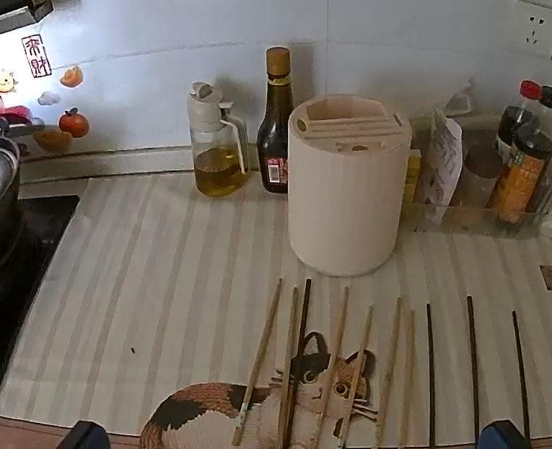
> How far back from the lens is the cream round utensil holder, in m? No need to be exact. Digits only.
0.38
